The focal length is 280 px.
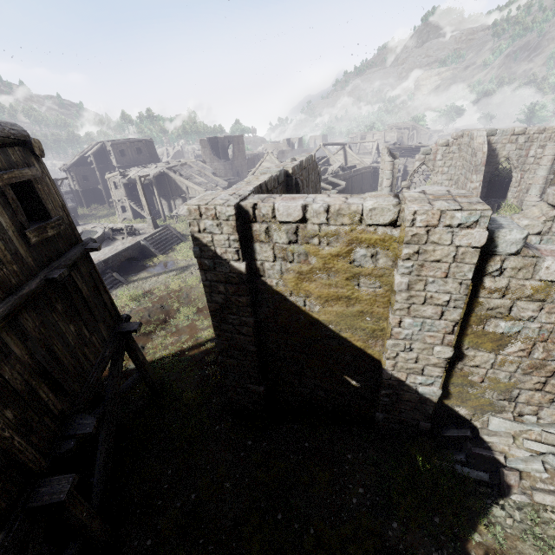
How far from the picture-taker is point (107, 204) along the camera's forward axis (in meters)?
42.0

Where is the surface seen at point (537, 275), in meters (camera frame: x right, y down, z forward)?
(4.82, -0.04, 5.15)

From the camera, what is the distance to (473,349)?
625 cm

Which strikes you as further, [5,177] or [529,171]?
[529,171]

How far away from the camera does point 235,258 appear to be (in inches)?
260

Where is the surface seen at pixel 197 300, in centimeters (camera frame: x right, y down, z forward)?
(-524, 150, 1812)

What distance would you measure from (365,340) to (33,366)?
713 centimetres

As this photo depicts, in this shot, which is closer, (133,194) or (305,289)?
(305,289)

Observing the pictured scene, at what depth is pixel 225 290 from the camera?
23.6 feet

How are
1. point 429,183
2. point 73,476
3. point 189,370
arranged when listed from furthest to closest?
point 429,183
point 189,370
point 73,476

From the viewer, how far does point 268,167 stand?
10.4 metres

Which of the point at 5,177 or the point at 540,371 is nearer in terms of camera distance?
the point at 5,177

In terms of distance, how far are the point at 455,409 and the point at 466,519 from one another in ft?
7.34

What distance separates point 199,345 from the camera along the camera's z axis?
14.1 m

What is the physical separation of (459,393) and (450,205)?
4.86 metres

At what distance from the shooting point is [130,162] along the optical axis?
40.5 meters

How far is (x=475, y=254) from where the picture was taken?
195 inches

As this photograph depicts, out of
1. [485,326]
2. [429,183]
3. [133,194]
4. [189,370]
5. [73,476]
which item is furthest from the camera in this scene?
[133,194]

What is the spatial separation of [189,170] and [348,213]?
34293 mm

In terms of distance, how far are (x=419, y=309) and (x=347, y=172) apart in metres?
32.2

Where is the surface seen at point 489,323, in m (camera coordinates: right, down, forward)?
(4.47, 0.96, 5.85)

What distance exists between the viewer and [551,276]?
16.6 ft

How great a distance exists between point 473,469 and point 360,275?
5.36 m
